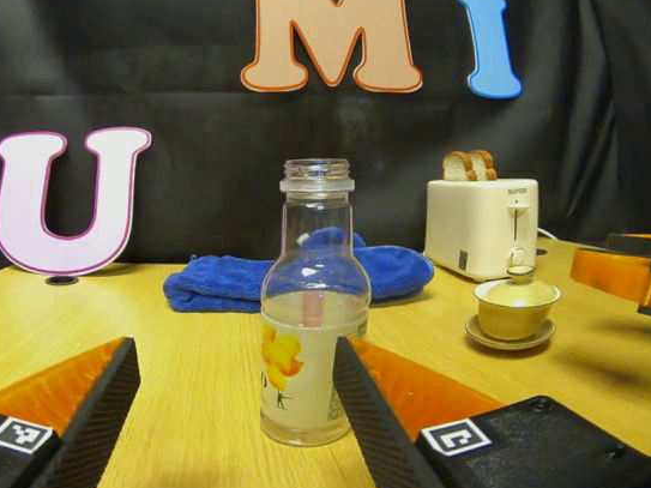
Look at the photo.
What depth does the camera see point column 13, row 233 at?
About 18.7in.
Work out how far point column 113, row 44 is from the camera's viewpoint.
That's 19.6in.
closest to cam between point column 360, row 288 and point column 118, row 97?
That's point column 360, row 288.
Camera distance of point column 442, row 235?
The depth is 24.3in.
